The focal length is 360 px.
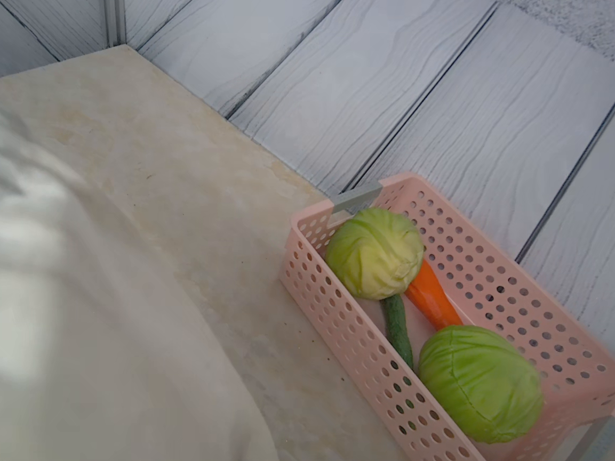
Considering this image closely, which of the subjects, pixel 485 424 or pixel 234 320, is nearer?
pixel 485 424

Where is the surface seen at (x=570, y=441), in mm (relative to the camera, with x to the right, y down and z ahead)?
(209, 163, 332)

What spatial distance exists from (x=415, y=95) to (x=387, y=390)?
0.31 meters

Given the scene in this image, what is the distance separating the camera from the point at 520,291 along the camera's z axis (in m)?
0.43

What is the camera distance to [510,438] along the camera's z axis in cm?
31.1

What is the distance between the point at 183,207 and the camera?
41.9 centimetres

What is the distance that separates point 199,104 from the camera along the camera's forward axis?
1.841ft

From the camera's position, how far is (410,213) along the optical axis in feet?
1.59

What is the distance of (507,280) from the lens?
1.418ft

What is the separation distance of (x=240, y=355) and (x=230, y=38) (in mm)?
430

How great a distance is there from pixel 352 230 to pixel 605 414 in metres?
0.25

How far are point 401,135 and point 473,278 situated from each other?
0.18m

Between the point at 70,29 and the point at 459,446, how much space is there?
28.70 inches

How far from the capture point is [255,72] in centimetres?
54.0

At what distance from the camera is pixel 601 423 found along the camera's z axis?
33.2cm

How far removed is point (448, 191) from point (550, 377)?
0.21 meters

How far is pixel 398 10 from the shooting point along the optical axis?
455 mm

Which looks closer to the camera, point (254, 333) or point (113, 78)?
point (254, 333)

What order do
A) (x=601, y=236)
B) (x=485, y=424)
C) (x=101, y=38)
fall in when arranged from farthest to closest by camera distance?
1. (x=101, y=38)
2. (x=601, y=236)
3. (x=485, y=424)

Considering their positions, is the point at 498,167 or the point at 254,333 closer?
the point at 254,333

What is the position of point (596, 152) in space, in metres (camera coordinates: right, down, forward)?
(0.262, -0.064, 0.417)

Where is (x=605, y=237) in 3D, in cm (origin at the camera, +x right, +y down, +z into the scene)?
(28.1, 1.1, 42.6)

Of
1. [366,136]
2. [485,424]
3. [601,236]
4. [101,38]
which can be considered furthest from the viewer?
[101,38]
